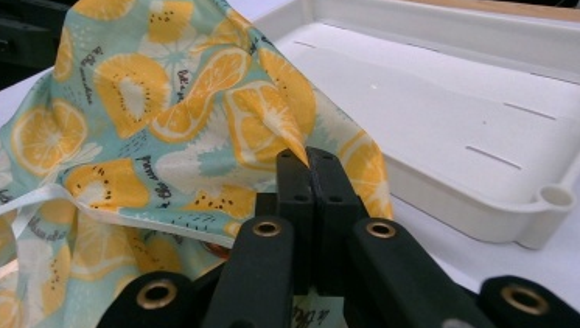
camera-to-surface at [400, 246] distance (millimetres): 69
measured depth of the surface at [409, 125] (millimetres): 271
the surface at [136, 212] distance from viewpoint (millimetres): 118
